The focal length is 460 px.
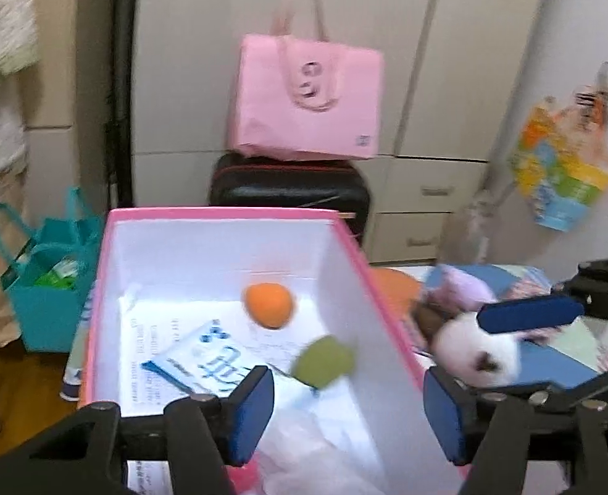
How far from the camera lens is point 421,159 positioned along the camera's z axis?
1.291 metres

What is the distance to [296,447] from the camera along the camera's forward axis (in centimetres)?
28.4

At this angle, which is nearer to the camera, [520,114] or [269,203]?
[269,203]

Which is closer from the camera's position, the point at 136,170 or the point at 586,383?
the point at 586,383

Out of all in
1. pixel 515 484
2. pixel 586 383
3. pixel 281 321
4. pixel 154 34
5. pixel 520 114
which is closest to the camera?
pixel 515 484

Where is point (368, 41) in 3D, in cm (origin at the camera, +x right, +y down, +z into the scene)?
(14.9, -50.3, 103.8)

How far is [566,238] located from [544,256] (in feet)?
0.345

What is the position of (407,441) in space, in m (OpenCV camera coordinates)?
(0.069, 0.132, 0.289)

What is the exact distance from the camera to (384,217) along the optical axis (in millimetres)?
1379

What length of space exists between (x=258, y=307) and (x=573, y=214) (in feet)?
2.858

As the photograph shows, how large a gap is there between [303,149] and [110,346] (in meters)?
0.739

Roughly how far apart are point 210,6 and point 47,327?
2.559 ft

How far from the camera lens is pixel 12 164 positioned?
1015 millimetres

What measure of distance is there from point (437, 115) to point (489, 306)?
1.092m

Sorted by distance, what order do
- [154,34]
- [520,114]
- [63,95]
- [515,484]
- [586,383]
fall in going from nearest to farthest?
[515,484]
[586,383]
[154,34]
[63,95]
[520,114]

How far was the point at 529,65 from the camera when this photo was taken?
1.168 metres

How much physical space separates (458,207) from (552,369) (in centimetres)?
104.9

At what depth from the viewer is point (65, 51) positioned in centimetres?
95.3

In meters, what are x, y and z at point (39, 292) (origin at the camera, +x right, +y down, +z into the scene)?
(-0.550, 0.086, 0.841)

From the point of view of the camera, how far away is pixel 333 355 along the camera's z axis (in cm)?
37.9

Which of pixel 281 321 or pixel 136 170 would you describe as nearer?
pixel 281 321

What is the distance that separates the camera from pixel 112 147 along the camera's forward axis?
3.914 feet

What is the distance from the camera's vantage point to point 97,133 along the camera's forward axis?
120.8 centimetres
